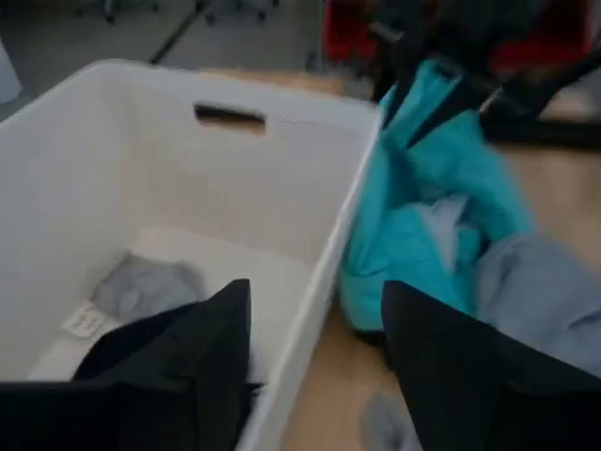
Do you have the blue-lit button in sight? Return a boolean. false
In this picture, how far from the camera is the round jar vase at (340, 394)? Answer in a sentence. I can't see the round jar vase here.
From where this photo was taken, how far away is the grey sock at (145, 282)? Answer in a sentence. It's 18.3 inches away.
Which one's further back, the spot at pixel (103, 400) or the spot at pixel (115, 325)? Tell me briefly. The spot at pixel (115, 325).
